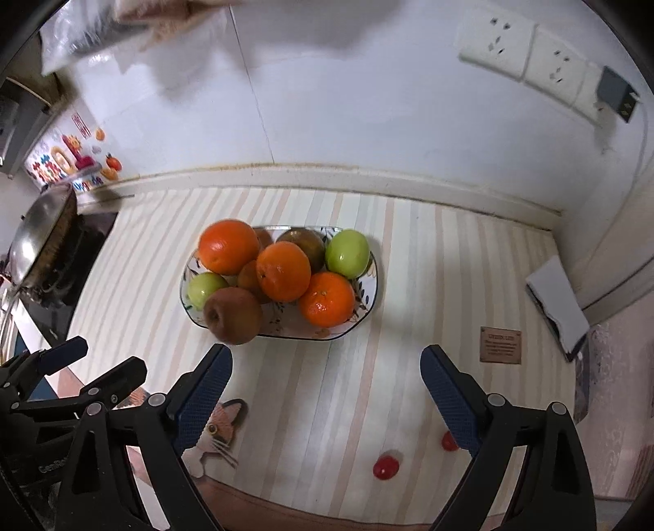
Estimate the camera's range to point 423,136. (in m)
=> Roughly 0.299 metres.
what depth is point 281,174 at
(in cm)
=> I'd estimate 41.0 centimetres.
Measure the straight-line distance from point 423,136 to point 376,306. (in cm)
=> About 25.1 centimetres, straight-line.
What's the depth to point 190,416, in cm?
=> The depth is 7.1 centimetres.
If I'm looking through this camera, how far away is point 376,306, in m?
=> It's about 0.322 metres away.
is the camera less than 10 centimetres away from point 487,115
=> no
